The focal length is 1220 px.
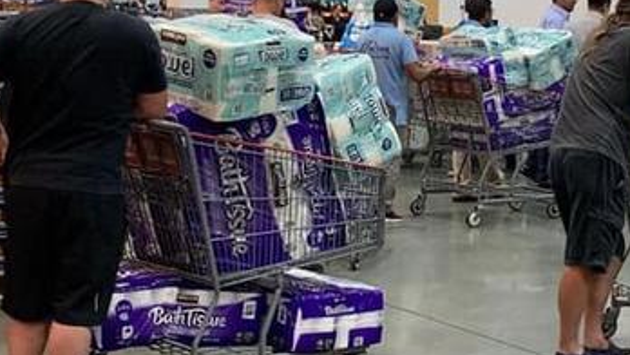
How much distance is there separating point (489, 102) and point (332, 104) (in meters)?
3.62

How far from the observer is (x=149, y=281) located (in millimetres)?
4355

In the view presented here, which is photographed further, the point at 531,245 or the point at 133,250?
the point at 531,245

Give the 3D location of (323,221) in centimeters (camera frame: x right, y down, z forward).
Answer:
(3, 17, 461)

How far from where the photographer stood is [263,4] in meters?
7.23

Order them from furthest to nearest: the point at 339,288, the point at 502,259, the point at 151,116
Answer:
the point at 502,259, the point at 339,288, the point at 151,116

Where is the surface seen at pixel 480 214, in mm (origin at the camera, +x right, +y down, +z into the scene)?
(1178, 264, 8650)

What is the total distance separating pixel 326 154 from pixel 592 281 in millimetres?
1186

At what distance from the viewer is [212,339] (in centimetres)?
447

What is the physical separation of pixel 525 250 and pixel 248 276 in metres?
3.52

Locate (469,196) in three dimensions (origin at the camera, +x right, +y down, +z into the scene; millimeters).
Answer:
(1185, 146, 9310)

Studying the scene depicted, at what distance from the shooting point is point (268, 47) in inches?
167

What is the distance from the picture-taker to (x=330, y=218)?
4.64m

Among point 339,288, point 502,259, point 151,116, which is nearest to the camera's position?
point 151,116

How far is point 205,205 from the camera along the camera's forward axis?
4.23m

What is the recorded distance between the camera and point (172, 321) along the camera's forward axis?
433 centimetres

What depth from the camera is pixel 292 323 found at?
14.8 feet

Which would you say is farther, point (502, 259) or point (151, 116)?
point (502, 259)

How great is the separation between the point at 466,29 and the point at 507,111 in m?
1.02

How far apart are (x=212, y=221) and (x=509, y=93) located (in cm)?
445

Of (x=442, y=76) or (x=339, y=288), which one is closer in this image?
(x=339, y=288)

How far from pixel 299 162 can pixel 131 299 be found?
2.56ft

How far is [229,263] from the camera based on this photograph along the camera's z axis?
4.33m
